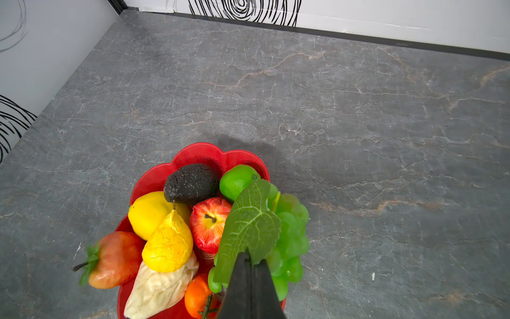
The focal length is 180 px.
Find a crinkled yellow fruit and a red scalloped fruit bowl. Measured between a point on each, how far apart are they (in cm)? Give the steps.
Crinkled yellow fruit: pixel (169, 246), depth ≈ 19.2 cm
Red scalloped fruit bowl: pixel (202, 153), depth ≈ 28.4 cm
Gap across the image ≈ 9.7 cm
Depth gap = 28.4 - 19.2 = 9.2 cm
Straight-line distance = √(gap across the image² + depth gap²) = √(9.7² + 9.2²) = 13.4 cm
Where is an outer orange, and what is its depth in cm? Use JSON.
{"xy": [199, 291], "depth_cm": 22.2}
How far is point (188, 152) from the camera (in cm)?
28.5
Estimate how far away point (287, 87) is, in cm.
35.5
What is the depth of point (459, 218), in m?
0.24
